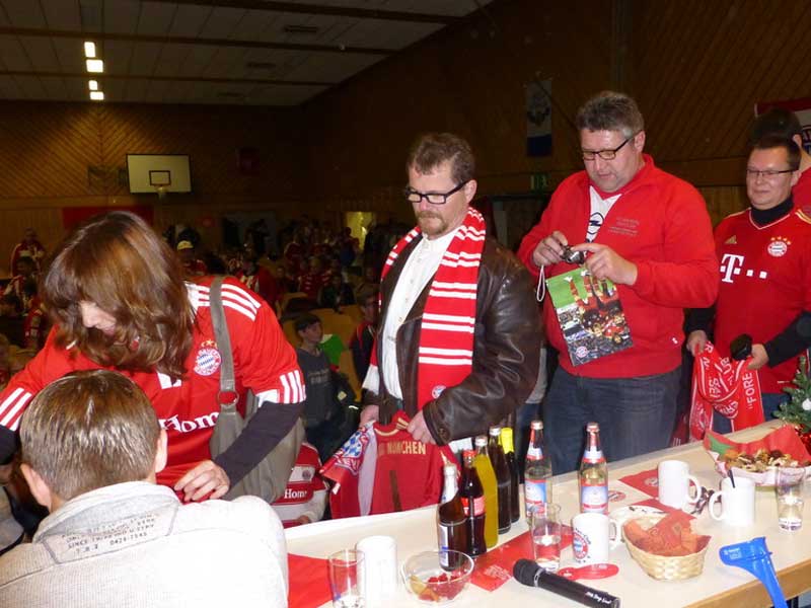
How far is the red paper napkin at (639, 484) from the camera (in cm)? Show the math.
Edge pixels: (620, 481), (657, 481)
True size ≈ 10.9 cm
Size in pixels = 657 - 620 = 37 px
Focal length ≈ 680 px
Depth = focal length * true size / size in pixels = 680 * 10.9 / 37 = 200.3 cm
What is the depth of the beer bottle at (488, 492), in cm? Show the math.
Edge pixels: (480, 435), (495, 546)
True size ≈ 27.3 cm
Size in pixels = sqrt((495 - 480)^2 + (546 - 435)^2) = 112 px
Depth = focal length * true size / size in pixels = 680 * 27.3 / 112 = 165.8 cm
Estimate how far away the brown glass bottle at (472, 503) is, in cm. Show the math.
Edge pixels: (467, 450), (478, 556)
True size ≈ 25.0 cm
Size in pixels = sqrt((478 - 467)^2 + (556 - 450)^2) = 107 px
Depth = focal length * true size / size in pixels = 680 * 25.0 / 107 = 158.9 cm
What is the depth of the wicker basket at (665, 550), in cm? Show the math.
Edge pixels: (623, 539), (710, 539)
True size ≈ 18.5 cm
Size in pixels = 710 - 623 = 87 px
Depth = focal length * true size / size in pixels = 680 * 18.5 / 87 = 144.6 cm
